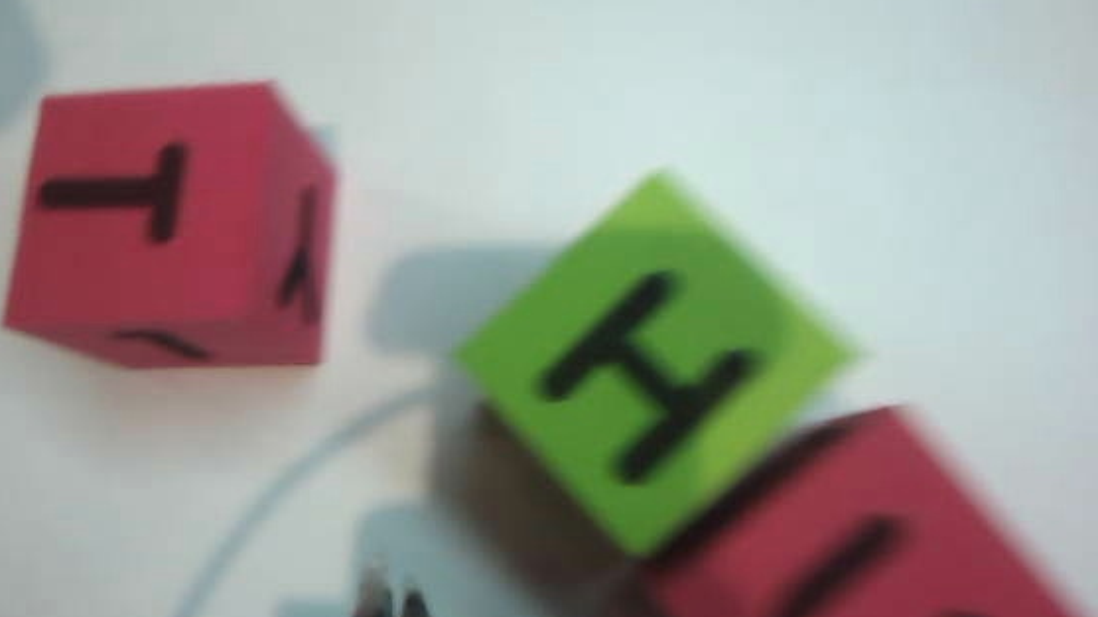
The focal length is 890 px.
Looking at the picture, what's the actual width of the lime green block at (653, 361)? Answer in a sentence. To grasp the lime green block at (653, 361), the gripper must open about 5.2 cm.
Given the red block at (854, 602) and the pinkish-red block at (176, 249), return the one farther from the camera. Answer in a sentence. Between the red block at (854, 602) and the pinkish-red block at (176, 249), the one lying at greater depth is the pinkish-red block.
The lime green block at (653, 361) is how far from the camera? Answer in a sentence. Looking through the camera, the lime green block at (653, 361) is about 15.9 cm away.
